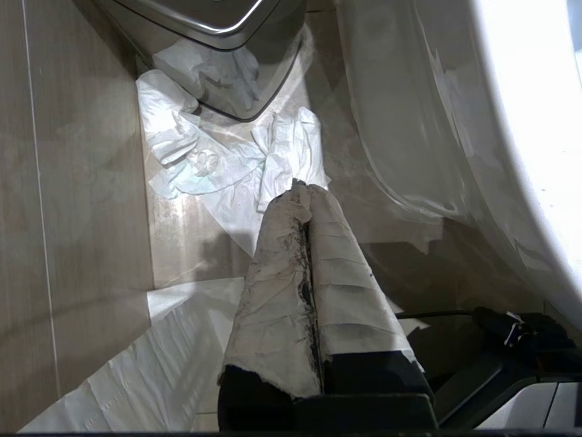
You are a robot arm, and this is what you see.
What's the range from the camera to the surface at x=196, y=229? Approx. 60 cm.
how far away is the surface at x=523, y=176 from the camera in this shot Approx. 20 cm.
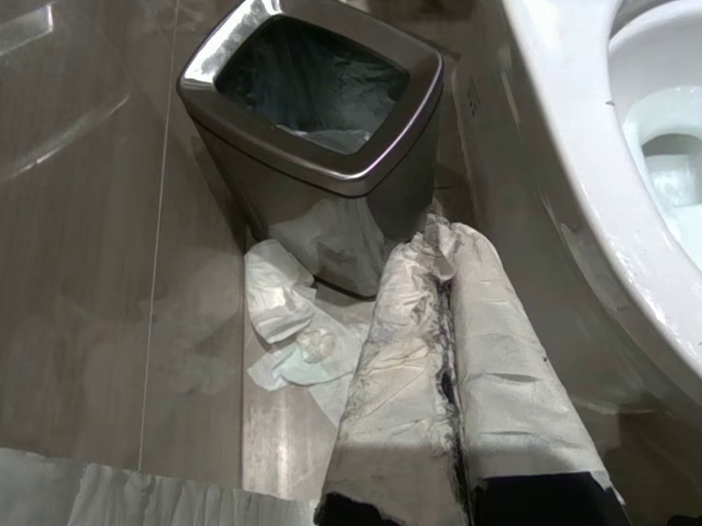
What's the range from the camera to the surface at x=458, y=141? Approx. 86 cm.
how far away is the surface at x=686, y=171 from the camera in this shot Approx. 57 cm.
